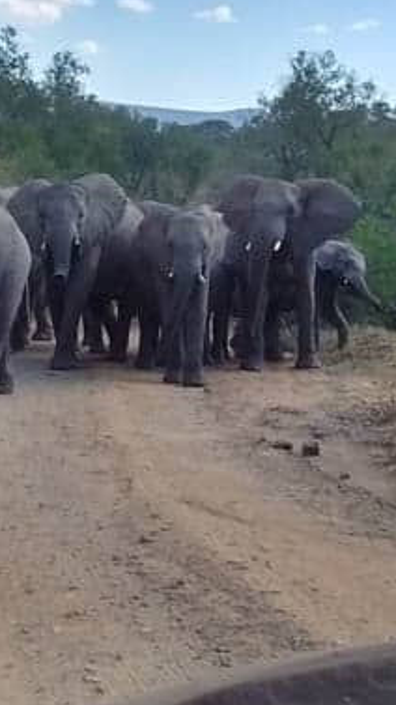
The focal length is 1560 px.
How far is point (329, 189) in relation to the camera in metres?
19.8

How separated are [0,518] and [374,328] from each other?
15963 mm

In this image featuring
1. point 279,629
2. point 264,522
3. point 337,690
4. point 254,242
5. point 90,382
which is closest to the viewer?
point 337,690

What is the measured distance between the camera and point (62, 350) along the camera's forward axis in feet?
56.8

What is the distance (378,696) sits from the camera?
2.56m

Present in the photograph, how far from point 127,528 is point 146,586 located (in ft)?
3.81

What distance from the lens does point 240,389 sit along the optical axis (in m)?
15.9

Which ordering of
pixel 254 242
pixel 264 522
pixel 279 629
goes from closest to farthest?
pixel 279 629 → pixel 264 522 → pixel 254 242

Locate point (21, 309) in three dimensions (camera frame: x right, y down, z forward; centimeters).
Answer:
(-221, -54, 1950)

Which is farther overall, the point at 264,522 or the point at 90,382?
the point at 90,382

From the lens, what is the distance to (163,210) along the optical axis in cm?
1829

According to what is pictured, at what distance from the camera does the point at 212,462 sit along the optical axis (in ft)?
34.7

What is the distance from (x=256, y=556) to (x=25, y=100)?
1485 inches

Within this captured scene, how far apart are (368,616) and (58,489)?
3.05 metres

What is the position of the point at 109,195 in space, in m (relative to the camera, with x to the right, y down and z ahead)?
(-1.06, -1.88, 18.62)

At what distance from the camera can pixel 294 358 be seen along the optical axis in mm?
20209

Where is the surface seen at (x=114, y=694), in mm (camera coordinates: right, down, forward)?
(-298, 1226, 5619)

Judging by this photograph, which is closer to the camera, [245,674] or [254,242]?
[245,674]

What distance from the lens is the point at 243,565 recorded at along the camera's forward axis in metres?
7.57

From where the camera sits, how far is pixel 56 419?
12.5 m

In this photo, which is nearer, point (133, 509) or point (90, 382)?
point (133, 509)

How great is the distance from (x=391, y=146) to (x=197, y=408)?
1015 inches

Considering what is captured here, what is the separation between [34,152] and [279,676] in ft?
122
